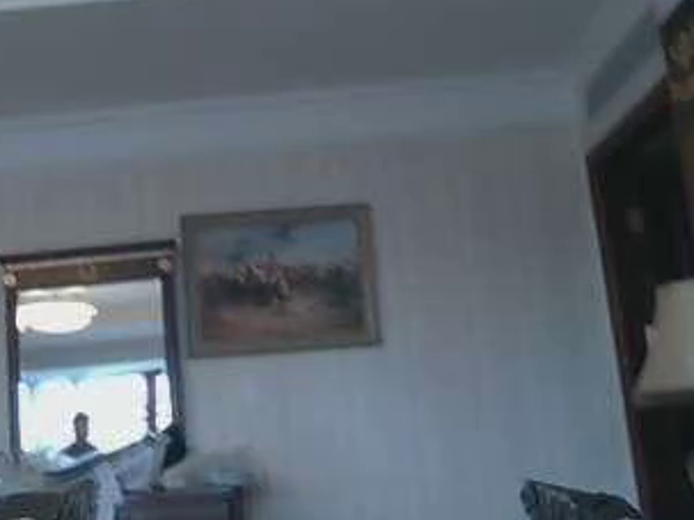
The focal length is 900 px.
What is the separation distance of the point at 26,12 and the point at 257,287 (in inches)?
57.33

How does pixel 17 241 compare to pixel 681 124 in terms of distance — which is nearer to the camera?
pixel 681 124

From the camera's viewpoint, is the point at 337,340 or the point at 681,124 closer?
the point at 681,124

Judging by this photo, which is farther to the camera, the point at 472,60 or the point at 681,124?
the point at 472,60

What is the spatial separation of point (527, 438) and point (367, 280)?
93.3 centimetres

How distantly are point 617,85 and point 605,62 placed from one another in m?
0.131

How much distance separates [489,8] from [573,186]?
0.970m

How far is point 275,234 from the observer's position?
3.874 metres

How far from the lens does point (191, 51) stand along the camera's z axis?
135.56 inches

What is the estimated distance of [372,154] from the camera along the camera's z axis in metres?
3.992

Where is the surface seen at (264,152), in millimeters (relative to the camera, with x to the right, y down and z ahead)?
(-368, -472, 3958)

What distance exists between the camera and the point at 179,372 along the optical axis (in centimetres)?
367.7

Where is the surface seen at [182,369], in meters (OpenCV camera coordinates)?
(-0.693, 0.462, 3.702)

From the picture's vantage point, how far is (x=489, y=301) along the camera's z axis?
12.759 ft

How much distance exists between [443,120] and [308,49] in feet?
2.573

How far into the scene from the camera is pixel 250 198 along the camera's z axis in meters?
3.908

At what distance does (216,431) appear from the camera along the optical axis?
12.052 feet

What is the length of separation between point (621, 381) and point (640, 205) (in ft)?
2.428

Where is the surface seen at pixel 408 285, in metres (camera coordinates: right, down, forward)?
(0.257, 0.111, 3.877)

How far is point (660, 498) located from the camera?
362.0 centimetres

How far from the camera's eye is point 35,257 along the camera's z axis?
12.218ft
